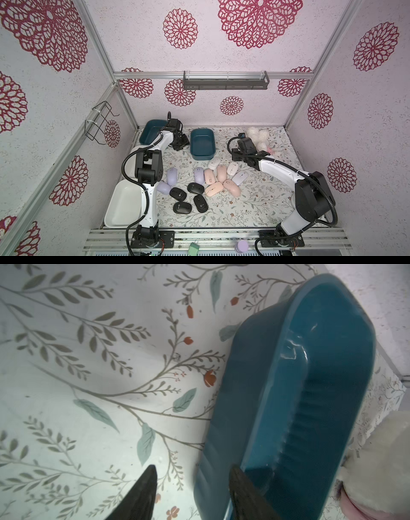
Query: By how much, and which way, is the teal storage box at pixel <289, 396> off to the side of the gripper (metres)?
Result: right 0.134 meters
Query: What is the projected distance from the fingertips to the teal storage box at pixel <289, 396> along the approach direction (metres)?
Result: 0.116 meters
